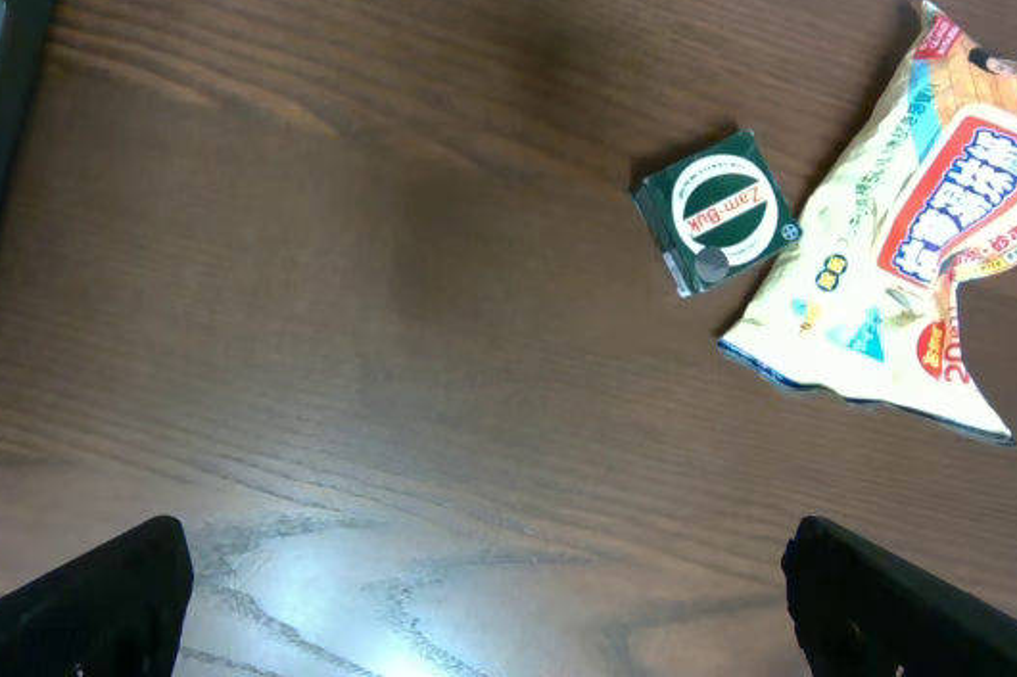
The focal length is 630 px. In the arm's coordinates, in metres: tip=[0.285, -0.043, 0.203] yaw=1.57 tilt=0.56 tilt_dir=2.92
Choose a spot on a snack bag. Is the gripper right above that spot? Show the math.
Snack bag: at (952, 190)
Spot straight below the gripper: (423, 441)
Offset right in the image ~ 0.239 m
Offset up in the image ~ 0.118 m
Image right, in the arm's axes = (cos(yaw), sin(yaw)) = (cos(1.57), sin(1.57)) = (0.001, 1.000)
Image up, in the arm's axes = (-sin(yaw), cos(yaw)) = (-1.000, 0.001)
Move = offset right * image right + offset up * image up = 0.239 * (0.001, 1.000) + 0.118 * (-1.000, 0.001) = (-0.118, 0.239) m
Goal = tip + move = (0.285, -0.043) + (-0.118, 0.239) = (0.167, 0.196) m
Length of the move = sqrt((-0.118)**2 + 0.239**2) = 0.267 m
Lined up (within 0.02 m)? 0.267 >= 0.02, so no
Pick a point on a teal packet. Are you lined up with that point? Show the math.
Teal packet: at (710, 200)
Spot straight below the gripper: (423, 441)
Offset right in the image ~ 0.138 m
Offset up in the image ~ 0.119 m
Image right, in the arm's axes = (cos(yaw), sin(yaw)) = (cos(1.57), sin(1.57)) = (0.001, 1.000)
Image up, in the arm's axes = (-sin(yaw), cos(yaw)) = (-1.000, 0.001)
Move = offset right * image right + offset up * image up = 0.138 * (0.001, 1.000) + 0.119 * (-1.000, 0.001) = (-0.119, 0.138) m
Goal = tip + move = (0.285, -0.043) + (-0.119, 0.138) = (0.166, 0.095) m
Length of the move = sqrt((-0.119)**2 + 0.138**2) = 0.182 m
Lined up (within 0.02 m)? 0.182 >= 0.02, so no
